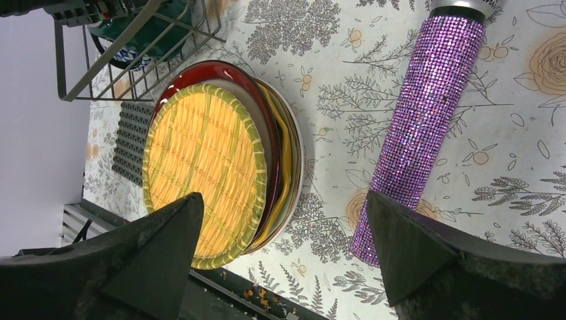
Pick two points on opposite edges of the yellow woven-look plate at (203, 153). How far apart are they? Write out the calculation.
True size ≈ 17.2 cm
Edge pixels: (204, 84), (204, 269)
Size in pixels = 269 - 84 = 185 px
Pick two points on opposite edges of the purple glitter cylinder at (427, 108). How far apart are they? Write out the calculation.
True size ≈ 3.7 cm
Edge pixels: (398, 98), (451, 117)
Size in pixels = sqrt((451 - 398)^2 + (117 - 98)^2) = 56 px
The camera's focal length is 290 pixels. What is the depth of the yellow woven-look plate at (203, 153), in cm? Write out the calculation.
Depth = focal length * true size / size in pixels = 290 * 17.2 / 185 = 27.0 cm
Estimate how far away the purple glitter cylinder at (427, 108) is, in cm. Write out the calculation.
Depth = focal length * true size / size in pixels = 290 * 3.7 / 56 = 19.2 cm
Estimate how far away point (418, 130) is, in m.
0.20
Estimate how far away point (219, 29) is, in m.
0.36
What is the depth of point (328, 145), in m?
0.28
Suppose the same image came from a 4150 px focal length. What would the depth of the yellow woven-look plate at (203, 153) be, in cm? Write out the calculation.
Depth = focal length * true size / size in pixels = 4150 * 17.2 / 185 = 385.8 cm
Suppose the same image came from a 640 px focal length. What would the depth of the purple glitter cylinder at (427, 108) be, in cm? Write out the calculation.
Depth = focal length * true size / size in pixels = 640 * 3.7 / 56 = 42.3 cm
